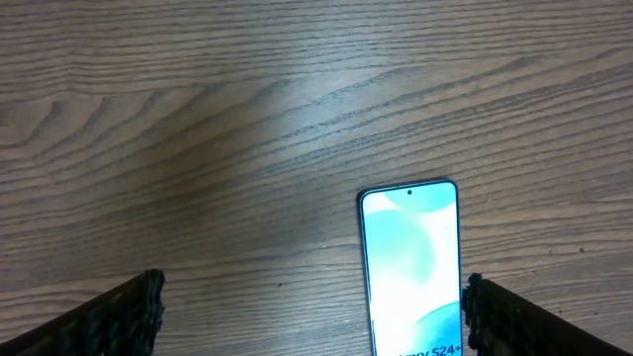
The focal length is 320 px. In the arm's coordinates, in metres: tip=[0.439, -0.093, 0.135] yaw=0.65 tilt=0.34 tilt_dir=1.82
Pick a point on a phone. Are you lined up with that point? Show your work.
Phone: at (407, 212)
Going straight down, the gripper lands at: (290, 197)
Gap right in the picture: about 0.087 m
Gap up in the picture: about -0.012 m
Picture right, in the arm's axes = (cos(yaw), sin(yaw)) = (cos(0.65), sin(0.65)) = (0.796, 0.605)
Picture up, in the arm's axes = (-sin(yaw), cos(yaw)) = (-0.605, 0.796)
Move = gap right * picture right + gap up * picture up = 0.087 * (0.796, 0.605) + (-0.012) * (-0.605, 0.796) = (0.077, 0.043) m
Target = tip + move = (0.439, -0.093) + (0.077, 0.043) = (0.516, -0.050) m
Length of the move = sqrt(0.077^2 + 0.043^2) = 0.088 m
Lined up (within 0.02 m)? 0.088 >= 0.02, so no
